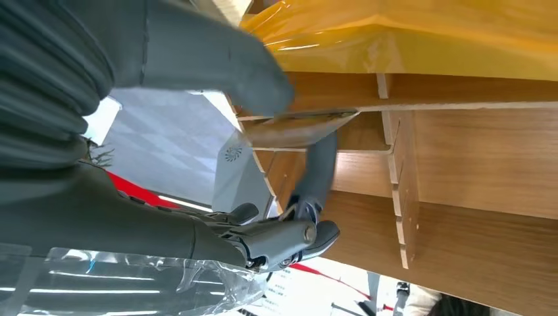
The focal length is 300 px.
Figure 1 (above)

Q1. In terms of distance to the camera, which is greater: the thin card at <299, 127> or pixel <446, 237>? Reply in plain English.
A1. Of the pair the thin card at <299, 127> and pixel <446, 237>, the one farther out is pixel <446, 237>.

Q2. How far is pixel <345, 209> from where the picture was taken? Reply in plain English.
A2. Seen from the camera, pixel <345, 209> lies at a depth of 24.9 cm.

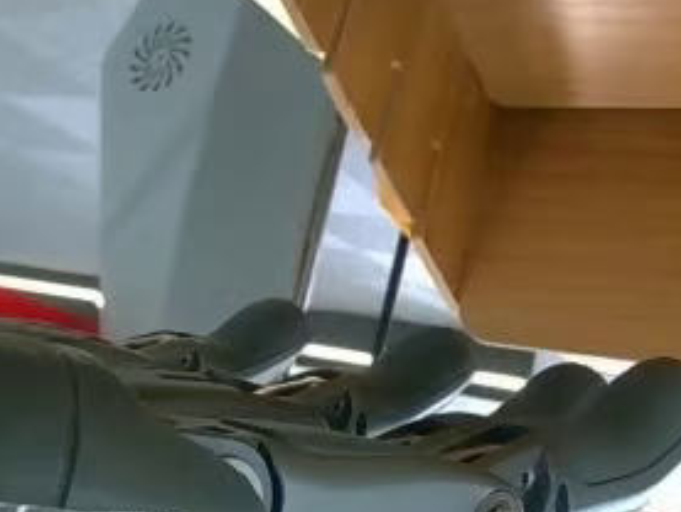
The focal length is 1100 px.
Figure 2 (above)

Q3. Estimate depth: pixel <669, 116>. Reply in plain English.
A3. Measured from the camera, pixel <669, 116> is 25.0 cm away.

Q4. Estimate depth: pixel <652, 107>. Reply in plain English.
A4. From the viewpoint of this photo, pixel <652, 107> is 25.3 cm away.

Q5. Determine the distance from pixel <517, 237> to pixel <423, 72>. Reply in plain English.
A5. The real-world distance between pixel <517, 237> and pixel <423, 72> is approximately 4.7 cm.

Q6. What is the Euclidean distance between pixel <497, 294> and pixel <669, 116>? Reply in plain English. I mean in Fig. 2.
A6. The 3D distance between pixel <497, 294> and pixel <669, 116> comes to 5.7 cm.

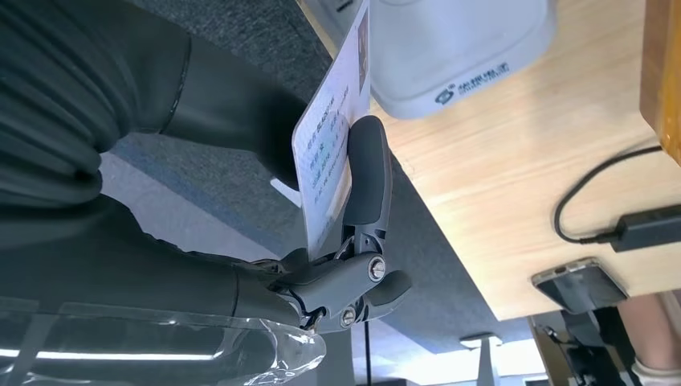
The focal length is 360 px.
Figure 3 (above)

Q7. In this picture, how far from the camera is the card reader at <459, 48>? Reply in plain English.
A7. From where the picture was taken, the card reader at <459, 48> is about 17.3 cm away.

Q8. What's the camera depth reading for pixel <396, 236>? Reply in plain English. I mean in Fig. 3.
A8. Relative to the camera, pixel <396, 236> sits at a depth of 174.6 cm.

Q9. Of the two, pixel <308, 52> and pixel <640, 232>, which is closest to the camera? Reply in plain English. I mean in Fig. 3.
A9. Comparing pixel <308, 52> with pixel <640, 232>, the nearer to the camera is pixel <640, 232>.

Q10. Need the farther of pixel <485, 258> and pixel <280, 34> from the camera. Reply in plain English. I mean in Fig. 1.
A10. Given pixel <485, 258> and pixel <280, 34>, the farther one from the lens is pixel <485, 258>.

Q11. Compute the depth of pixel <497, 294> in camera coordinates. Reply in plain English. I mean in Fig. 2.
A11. Pixel <497, 294> sits 25.8 cm from the camera.

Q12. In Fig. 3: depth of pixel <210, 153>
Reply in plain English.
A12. Relative to the camera, pixel <210, 153> sits at a depth of 132.6 cm.

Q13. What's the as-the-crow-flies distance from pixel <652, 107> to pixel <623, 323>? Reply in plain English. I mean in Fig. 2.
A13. The real-world distance between pixel <652, 107> and pixel <623, 323> is approximately 5.2 cm.

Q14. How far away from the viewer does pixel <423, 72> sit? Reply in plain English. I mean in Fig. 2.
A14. Looking through the camera, pixel <423, 72> is about 24.4 cm away.

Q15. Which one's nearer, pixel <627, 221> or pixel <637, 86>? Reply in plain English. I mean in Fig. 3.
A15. From the camera's viewpoint, the closer of pixel <627, 221> and pixel <637, 86> is pixel <637, 86>.

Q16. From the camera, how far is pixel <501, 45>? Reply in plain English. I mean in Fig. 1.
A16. The estimated depth of pixel <501, 45> from the camera is 9.6 cm.

